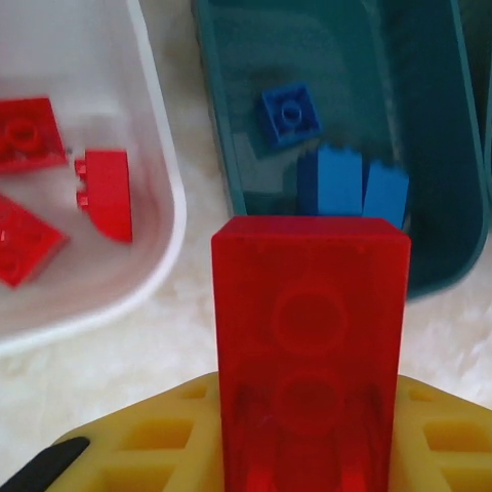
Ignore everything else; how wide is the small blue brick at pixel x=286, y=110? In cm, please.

3.6 centimetres

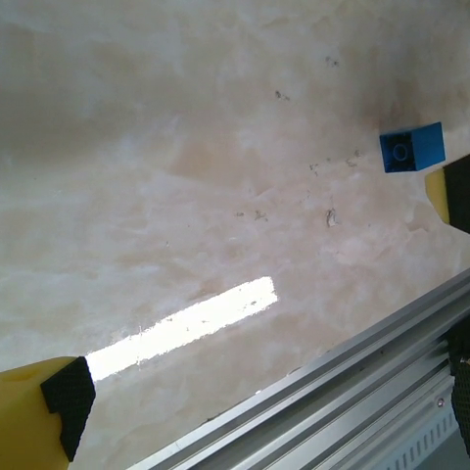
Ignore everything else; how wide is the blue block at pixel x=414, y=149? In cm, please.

3.3 centimetres

